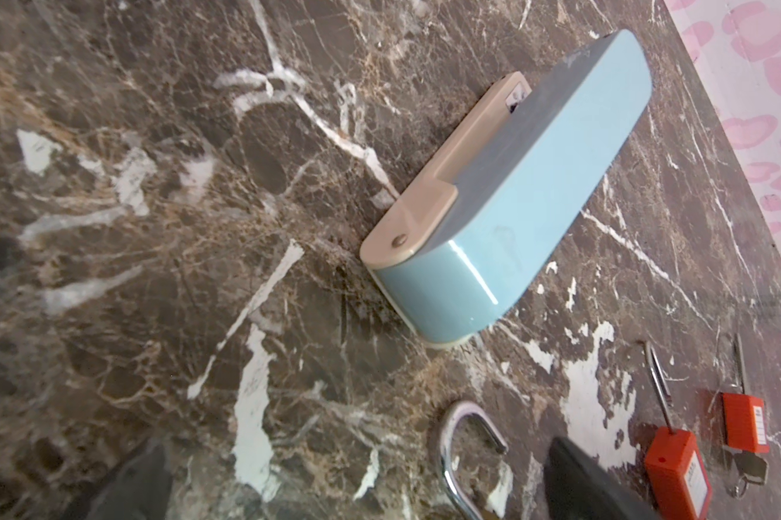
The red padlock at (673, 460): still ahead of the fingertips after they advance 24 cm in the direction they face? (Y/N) N.
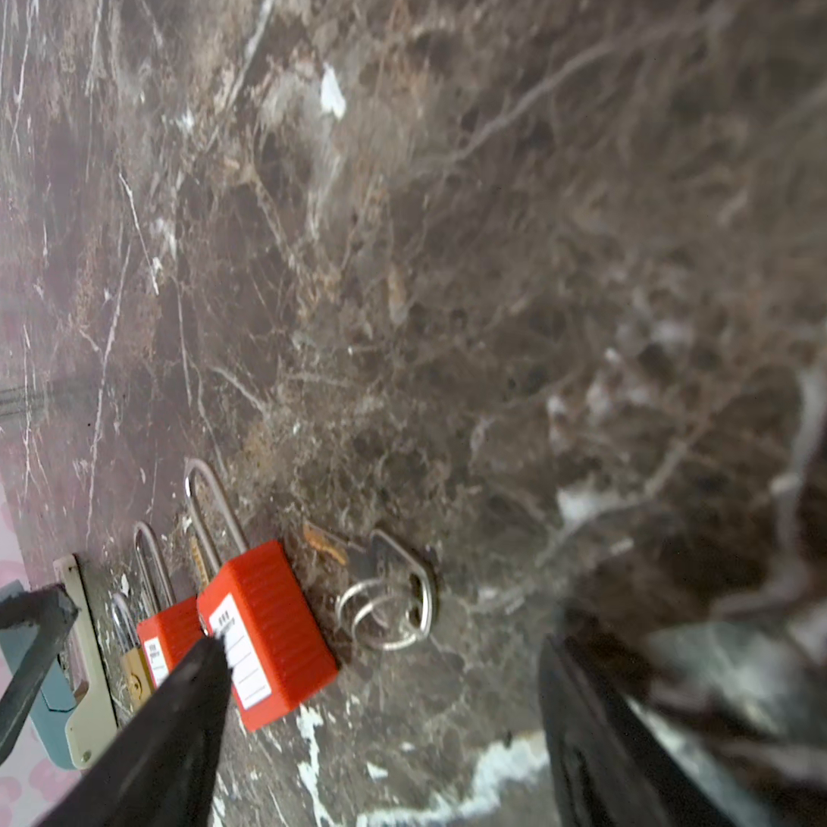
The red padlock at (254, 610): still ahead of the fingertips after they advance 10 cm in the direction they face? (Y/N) N.
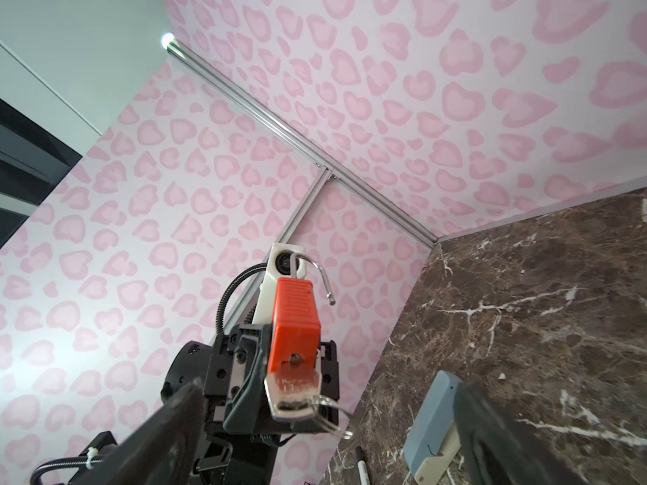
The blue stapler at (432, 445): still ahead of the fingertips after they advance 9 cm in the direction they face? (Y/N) Y.
